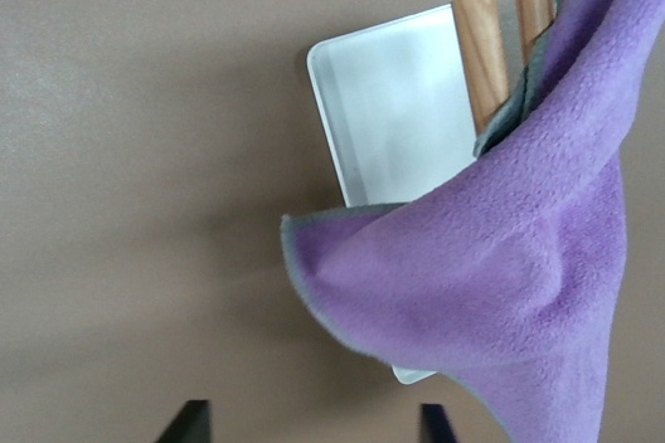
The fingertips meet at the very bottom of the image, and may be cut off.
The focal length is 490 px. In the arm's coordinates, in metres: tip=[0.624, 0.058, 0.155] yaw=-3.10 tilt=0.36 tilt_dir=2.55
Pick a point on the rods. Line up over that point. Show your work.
Rods: at (483, 38)
Going straight down, the gripper lands at: (256, 287)
Error right in the picture ≈ 0.072 m
Error up in the picture ≈ 0.130 m
Picture right, in the arm's axes = (cos(yaw), sin(yaw)) = (cos(-3.10), sin(-3.10)) = (-0.999, -0.042)
Picture up, in the arm's axes = (-sin(yaw), cos(yaw)) = (0.042, -0.999)
Move = error right * picture right + error up * picture up = 0.072 * (-0.999, -0.042) + 0.130 * (0.042, -0.999) = (-0.066, -0.133) m
Target = tip + move = (0.624, 0.058) + (-0.066, -0.133) = (0.558, -0.075) m
Distance to move = sqrt((-0.066)^2 + (-0.133)^2) = 0.148 m
Lined up to begin with (within 0.02 m)? 0.148 >= 0.02, so no
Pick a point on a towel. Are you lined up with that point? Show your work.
Towel: at (506, 264)
Going straight down, the gripper lands at: (256, 287)
Error right in the picture ≈ 0.086 m
Error up in the picture ≈ 0.045 m
Picture right, in the arm's axes = (cos(yaw), sin(yaw)) = (cos(-3.10), sin(-3.10)) = (-0.999, -0.042)
Picture up, in the arm's axes = (-sin(yaw), cos(yaw)) = (0.042, -0.999)
Move = error right * picture right + error up * picture up = 0.086 * (-0.999, -0.042) + 0.045 * (0.042, -0.999) = (-0.084, -0.049) m
Target = tip + move = (0.624, 0.058) + (-0.084, -0.049) = (0.540, 0.009) m
Distance to move = sqrt((-0.084)^2 + (-0.049)^2) = 0.097 m
Lined up (within 0.02 m)? 0.097 >= 0.02, so no
